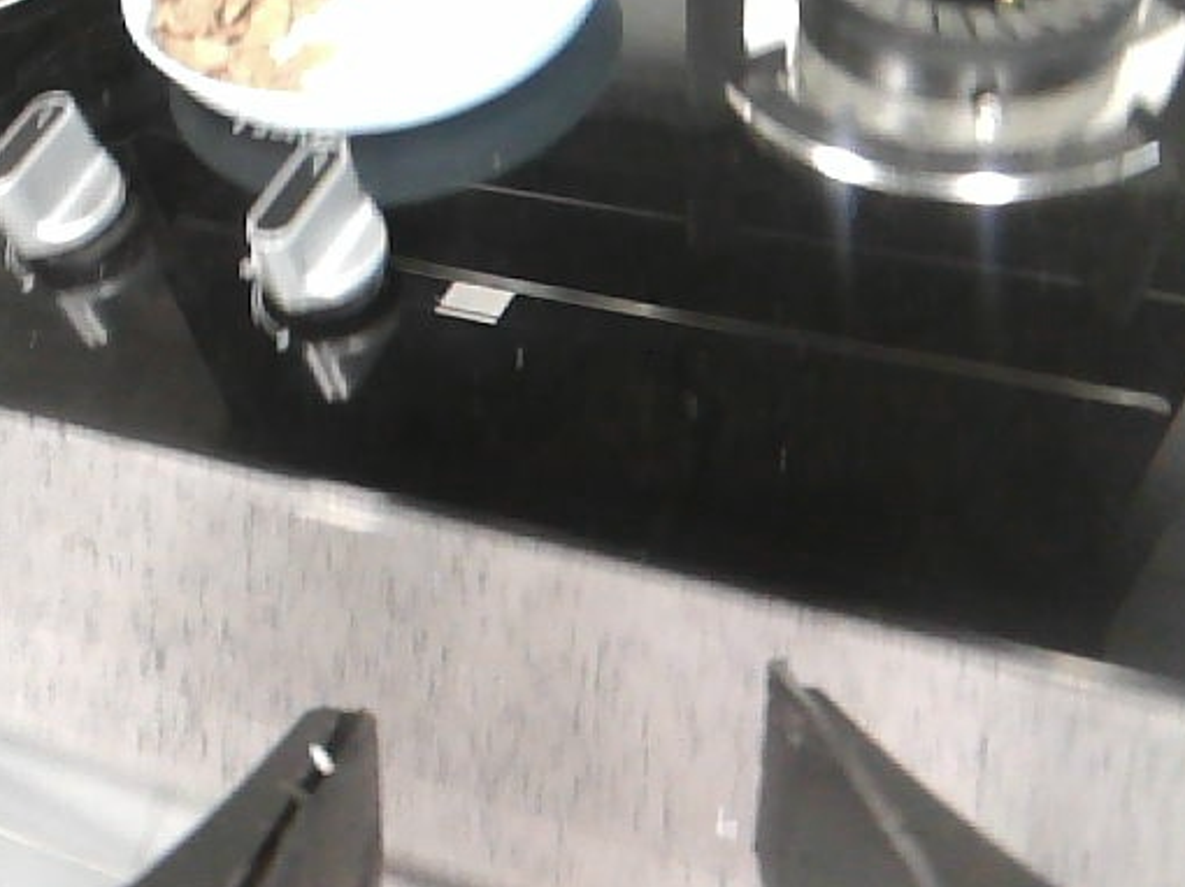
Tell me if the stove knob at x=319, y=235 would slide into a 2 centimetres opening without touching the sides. nope
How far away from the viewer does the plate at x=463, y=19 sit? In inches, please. 16.6
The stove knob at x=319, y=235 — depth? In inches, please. 13.2
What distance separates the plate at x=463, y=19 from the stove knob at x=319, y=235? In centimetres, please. 13.5
